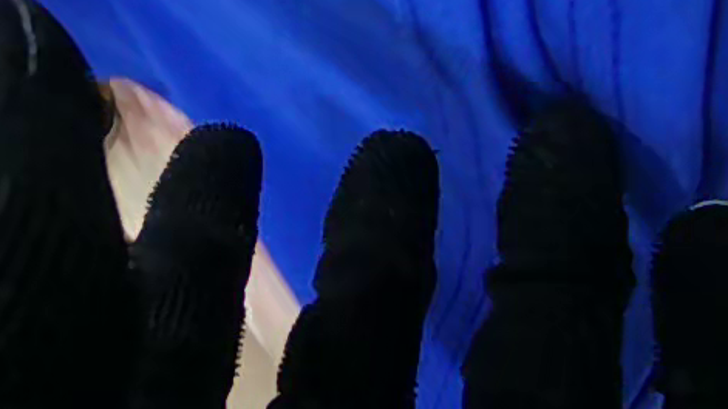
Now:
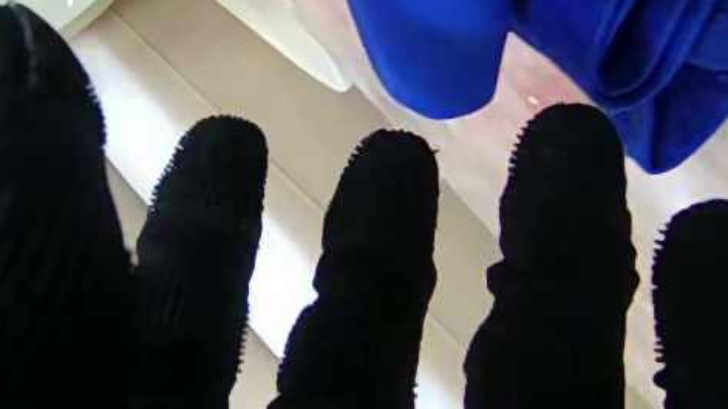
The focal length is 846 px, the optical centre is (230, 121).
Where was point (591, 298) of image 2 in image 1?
on the gripper
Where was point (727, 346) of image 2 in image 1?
on the gripper
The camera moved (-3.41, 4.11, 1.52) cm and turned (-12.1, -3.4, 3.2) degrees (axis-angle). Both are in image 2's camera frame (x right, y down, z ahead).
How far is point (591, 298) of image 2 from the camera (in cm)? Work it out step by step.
Match in image 1: it moves with the camera, so can't triangulate
Depth ≈ 11.1 cm
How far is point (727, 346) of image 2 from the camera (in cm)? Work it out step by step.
Match in image 1: it moves with the camera, so can't triangulate
Depth ≈ 10.0 cm
